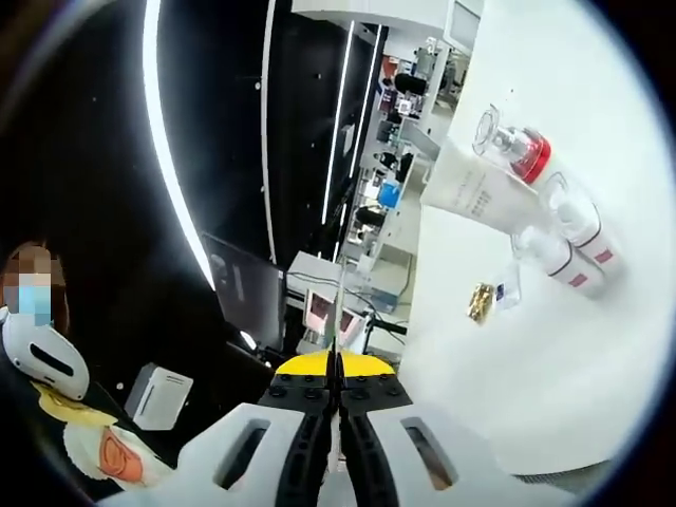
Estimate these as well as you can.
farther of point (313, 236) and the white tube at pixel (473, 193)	point (313, 236)
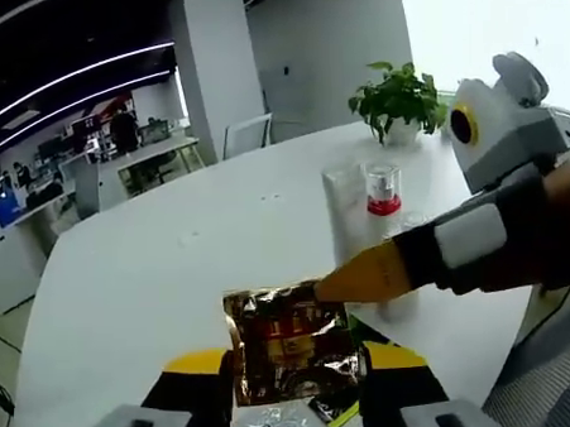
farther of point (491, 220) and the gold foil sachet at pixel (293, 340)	gold foil sachet at pixel (293, 340)
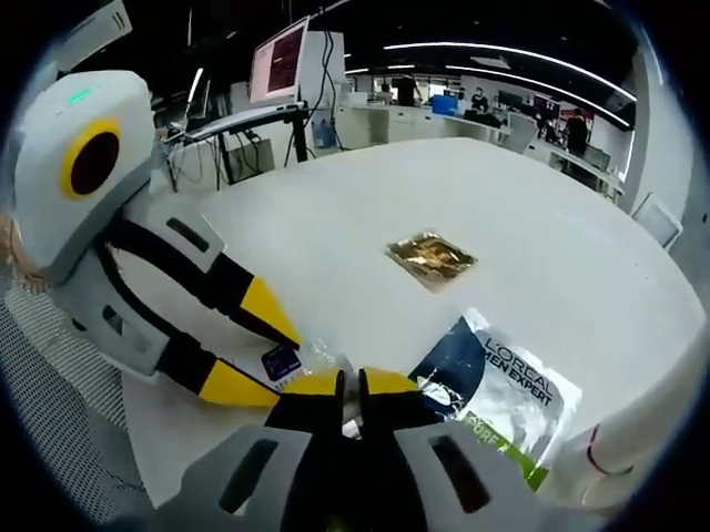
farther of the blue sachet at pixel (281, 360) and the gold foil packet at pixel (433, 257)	gold foil packet
